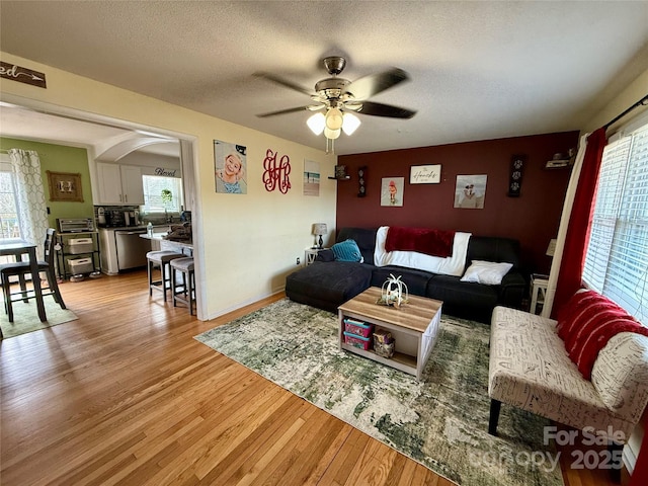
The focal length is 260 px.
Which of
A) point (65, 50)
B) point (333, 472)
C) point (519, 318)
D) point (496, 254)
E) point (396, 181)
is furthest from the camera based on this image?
point (396, 181)

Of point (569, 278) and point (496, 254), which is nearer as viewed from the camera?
point (569, 278)

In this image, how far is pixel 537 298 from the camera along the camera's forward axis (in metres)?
3.00

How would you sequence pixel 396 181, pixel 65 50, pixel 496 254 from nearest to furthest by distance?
1. pixel 65 50
2. pixel 496 254
3. pixel 396 181

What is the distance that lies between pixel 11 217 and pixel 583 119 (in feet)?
26.1

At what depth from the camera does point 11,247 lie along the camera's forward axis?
8.77ft

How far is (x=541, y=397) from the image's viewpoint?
142cm

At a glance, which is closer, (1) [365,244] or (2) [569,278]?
(2) [569,278]

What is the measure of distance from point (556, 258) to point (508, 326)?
41.0 inches

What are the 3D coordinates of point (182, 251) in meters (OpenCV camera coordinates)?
(-2.01, 0.12, 3.65)

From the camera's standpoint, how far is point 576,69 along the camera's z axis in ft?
5.59

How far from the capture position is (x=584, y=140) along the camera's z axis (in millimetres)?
2326

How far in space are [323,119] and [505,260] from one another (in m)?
3.08

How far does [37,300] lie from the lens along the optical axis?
2.84 meters

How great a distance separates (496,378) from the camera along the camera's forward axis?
1512mm

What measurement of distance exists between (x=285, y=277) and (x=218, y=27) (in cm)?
332

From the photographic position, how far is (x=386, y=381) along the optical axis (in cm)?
206

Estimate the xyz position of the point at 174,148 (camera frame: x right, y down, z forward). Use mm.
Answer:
(-2761, -1750, 4746)

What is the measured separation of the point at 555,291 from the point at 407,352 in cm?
159

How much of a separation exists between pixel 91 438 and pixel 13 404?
793mm

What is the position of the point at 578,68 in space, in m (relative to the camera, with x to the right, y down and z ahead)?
(1.68, -1.15, 1.69)

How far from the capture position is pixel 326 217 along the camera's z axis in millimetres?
5008
